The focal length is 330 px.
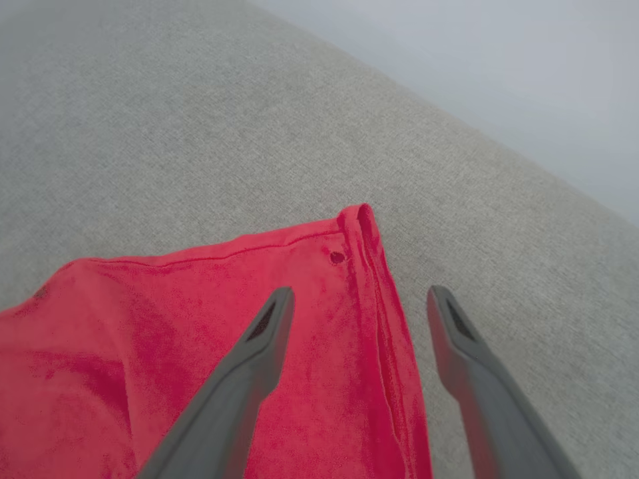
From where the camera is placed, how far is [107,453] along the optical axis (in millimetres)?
175

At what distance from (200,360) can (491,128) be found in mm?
408

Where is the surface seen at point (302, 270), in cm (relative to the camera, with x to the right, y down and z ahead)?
(-1.0, 1.9, 20.7)

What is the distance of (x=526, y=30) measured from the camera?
29.1cm

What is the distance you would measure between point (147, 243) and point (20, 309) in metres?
0.078

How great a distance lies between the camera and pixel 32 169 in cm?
26.3

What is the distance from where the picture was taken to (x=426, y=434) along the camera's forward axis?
0.165 m

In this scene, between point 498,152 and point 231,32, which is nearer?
point 498,152

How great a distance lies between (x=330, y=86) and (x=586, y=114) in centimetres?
26.5

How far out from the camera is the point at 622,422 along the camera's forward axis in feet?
0.535

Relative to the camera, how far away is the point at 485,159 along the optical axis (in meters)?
0.248

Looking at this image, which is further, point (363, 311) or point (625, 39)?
point (625, 39)

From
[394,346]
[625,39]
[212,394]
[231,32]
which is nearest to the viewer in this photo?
[212,394]

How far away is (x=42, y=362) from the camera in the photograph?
19.6cm

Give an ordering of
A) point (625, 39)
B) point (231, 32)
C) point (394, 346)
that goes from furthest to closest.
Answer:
point (231, 32) → point (625, 39) → point (394, 346)

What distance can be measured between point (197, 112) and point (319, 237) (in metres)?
0.155

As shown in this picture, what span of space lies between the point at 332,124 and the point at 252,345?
0.220 m

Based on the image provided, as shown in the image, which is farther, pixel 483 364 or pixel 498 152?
pixel 498 152

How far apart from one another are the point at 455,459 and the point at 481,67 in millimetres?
377

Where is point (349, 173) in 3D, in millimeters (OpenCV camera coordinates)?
(22, -49, 241)

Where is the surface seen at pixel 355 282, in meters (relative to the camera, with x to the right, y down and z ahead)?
(0.022, 0.026, 0.198)

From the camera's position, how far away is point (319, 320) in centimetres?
19.4

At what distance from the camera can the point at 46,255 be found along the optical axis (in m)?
0.230
